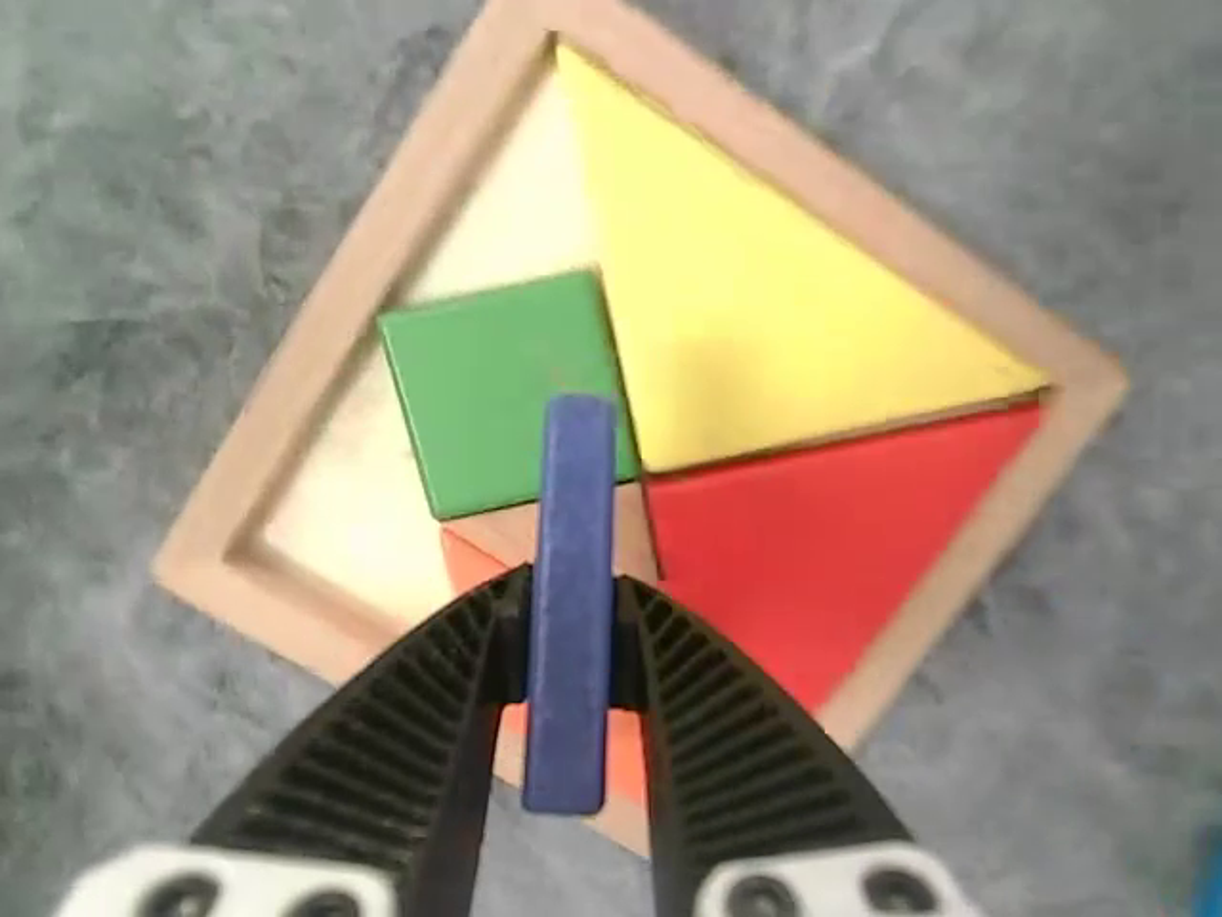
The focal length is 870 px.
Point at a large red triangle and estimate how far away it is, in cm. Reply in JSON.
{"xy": [820, 535], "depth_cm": 15.2}
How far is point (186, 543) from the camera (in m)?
0.153
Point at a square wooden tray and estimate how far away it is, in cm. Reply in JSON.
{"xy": [344, 287], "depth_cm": 14.5}
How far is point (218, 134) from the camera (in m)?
0.148
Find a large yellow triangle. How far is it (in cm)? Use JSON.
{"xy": [764, 308], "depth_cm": 14.6}
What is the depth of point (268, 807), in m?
0.081
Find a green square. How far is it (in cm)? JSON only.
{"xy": [478, 381], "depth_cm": 14.9}
